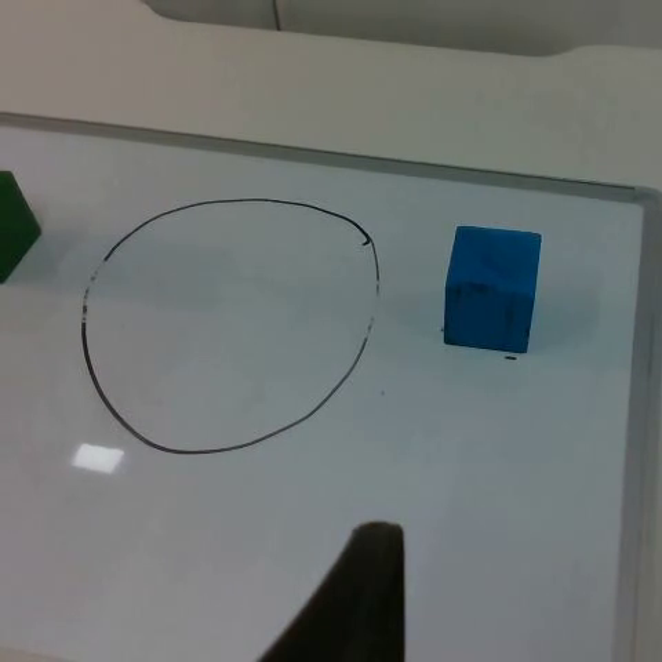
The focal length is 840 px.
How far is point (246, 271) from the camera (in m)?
0.53
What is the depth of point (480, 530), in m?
0.41
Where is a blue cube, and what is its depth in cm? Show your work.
Pixel: (491, 287)
Endpoints: (482, 348), (499, 229)
Size in pixels = √((499 - 482)² + (348 - 229)²) = 120 px
Actual size ≈ 6.8 cm
Depth = focal length · actual size / size in pixels = 840 · 6.8 / 120 = 47.6 cm
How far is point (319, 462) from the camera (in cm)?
43.6
